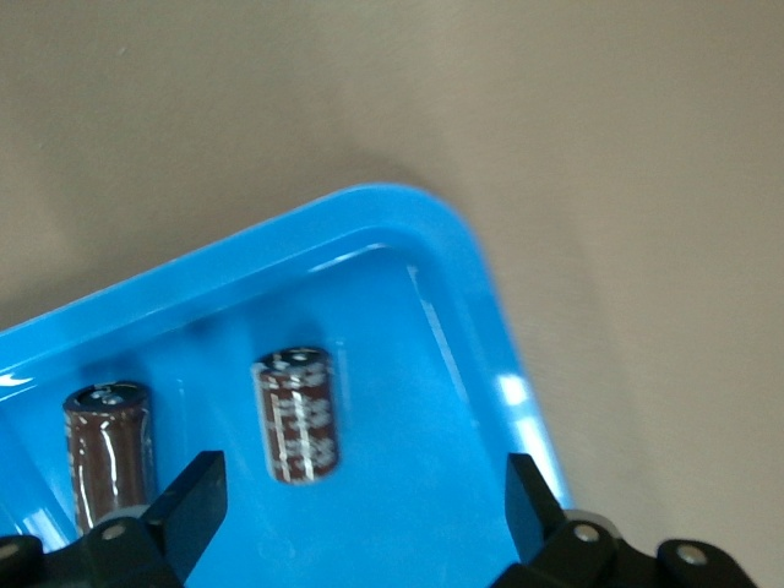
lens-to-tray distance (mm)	153
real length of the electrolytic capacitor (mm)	52
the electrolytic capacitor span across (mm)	26
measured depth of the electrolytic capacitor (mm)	173
